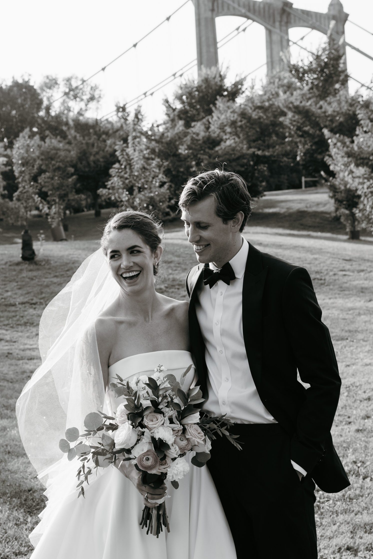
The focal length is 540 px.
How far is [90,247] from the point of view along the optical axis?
1608 cm

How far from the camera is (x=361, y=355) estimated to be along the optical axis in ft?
26.8

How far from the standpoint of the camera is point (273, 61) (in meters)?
42.0

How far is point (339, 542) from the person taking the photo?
3.77m

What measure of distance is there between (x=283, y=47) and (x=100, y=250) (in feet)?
145

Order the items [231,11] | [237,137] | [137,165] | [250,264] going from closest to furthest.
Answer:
[250,264], [137,165], [237,137], [231,11]

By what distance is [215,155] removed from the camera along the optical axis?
78.5 ft

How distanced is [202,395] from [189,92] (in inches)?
1285

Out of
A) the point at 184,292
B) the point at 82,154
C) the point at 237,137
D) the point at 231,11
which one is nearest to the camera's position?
the point at 184,292

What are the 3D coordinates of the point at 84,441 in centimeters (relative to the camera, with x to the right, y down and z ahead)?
(-51, 80, 267)

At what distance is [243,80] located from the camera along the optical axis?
111ft

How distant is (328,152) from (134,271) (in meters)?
19.9

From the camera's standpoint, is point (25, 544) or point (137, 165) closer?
point (25, 544)

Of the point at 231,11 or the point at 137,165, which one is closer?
the point at 137,165

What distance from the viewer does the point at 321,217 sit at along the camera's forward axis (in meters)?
25.2

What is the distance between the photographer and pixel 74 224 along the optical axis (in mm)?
32261

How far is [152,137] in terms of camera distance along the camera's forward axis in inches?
945

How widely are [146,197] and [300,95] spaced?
50.0ft

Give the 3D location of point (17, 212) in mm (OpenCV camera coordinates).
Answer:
(-7465, -2953, 23966)

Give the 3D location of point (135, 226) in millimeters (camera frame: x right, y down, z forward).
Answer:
(-274, -283, 2907)

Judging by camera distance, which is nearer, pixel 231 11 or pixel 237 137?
pixel 237 137

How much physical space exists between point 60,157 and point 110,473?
26739mm

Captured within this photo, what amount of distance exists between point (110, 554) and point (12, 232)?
31960 millimetres
